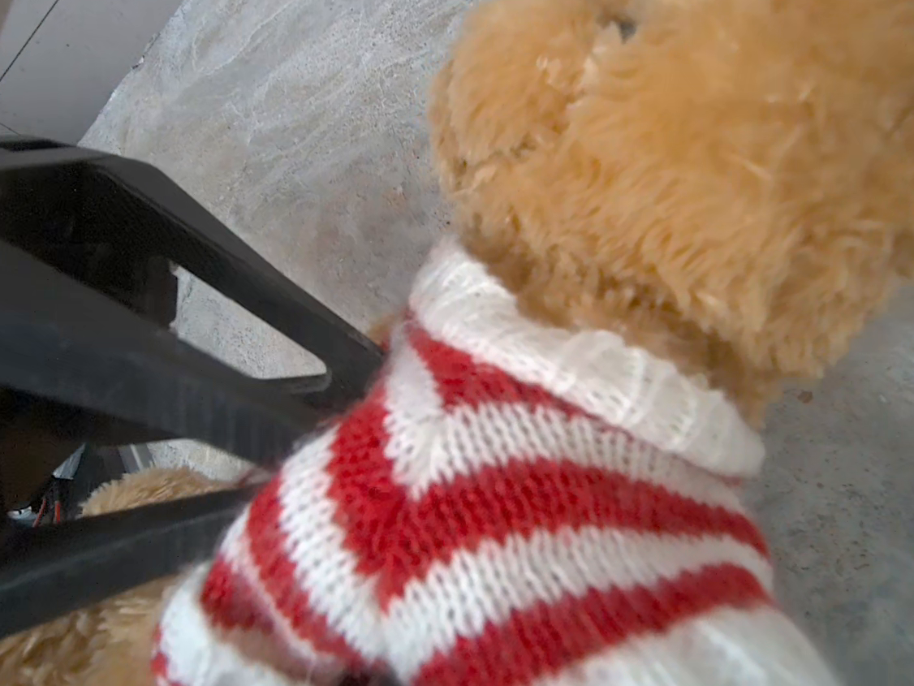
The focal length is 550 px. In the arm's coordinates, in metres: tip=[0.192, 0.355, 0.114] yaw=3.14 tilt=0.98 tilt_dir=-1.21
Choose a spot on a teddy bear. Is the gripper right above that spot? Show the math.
Teddy bear: at (724, 128)
Where the gripper would land: (437, 644)
Offset right in the picture ~ 0.059 m
Offset up in the picture ~ 0.069 m
Picture right, in the arm's axes = (cos(yaw), sin(yaw)) = (cos(3.14), sin(3.14)) = (-1.000, 0.002)
Picture up, in the arm's axes = (-sin(yaw), cos(yaw)) = (-0.002, -1.000)
Move = offset right * picture right + offset up * picture up = 0.059 * (-1.000, 0.002) + 0.069 * (-0.002, -1.000) = (-0.059, -0.069) m
New position = tip + move = (0.192, 0.355) + (-0.059, -0.069) = (0.133, 0.286) m
Length of the move = sqrt((-0.059)**2 + (-0.069)**2) = 0.091 m
Lined up (within 0.02 m)? 0.091 >= 0.02, so no
